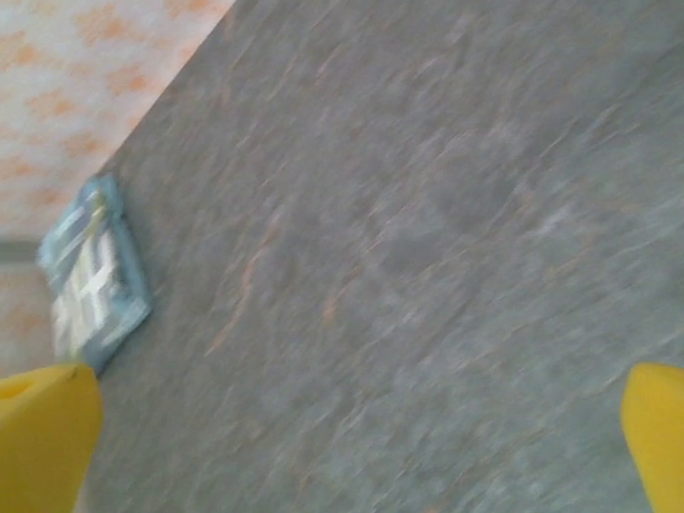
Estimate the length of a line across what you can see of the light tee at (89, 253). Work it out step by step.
Physical span: about 22.3 cm
Endpoints: (78, 194), (109, 359)
Span in pixels = sqrt((109 - 78)^2 + (359 - 194)^2) = 168 px
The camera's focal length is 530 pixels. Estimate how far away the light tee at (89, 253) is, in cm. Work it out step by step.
Depth = focal length * physical span / span in pixels = 530 * 22.3 / 168 = 70.4 cm
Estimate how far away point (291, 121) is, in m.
0.494
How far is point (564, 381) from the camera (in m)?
0.321
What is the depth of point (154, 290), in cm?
63.2
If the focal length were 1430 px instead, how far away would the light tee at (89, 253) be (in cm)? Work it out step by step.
Depth = focal length * physical span / span in pixels = 1430 * 22.3 / 168 = 189.8 cm
